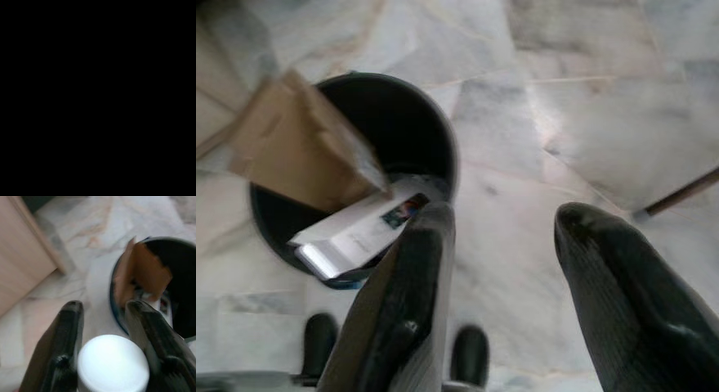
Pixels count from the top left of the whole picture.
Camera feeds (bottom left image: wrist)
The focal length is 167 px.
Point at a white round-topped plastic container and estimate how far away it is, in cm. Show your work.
Location: (113, 363)
Opposite edges: (78, 363), (147, 363)
Size in pixels = 147 - 78 = 69 px
Real size ≈ 2.6 cm
Distance from the camera = focal length × real size / size in pixels = 167 × 2.6 / 69 = 6.3 cm
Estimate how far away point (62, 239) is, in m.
0.836
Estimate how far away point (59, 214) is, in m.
0.873
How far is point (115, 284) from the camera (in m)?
0.381
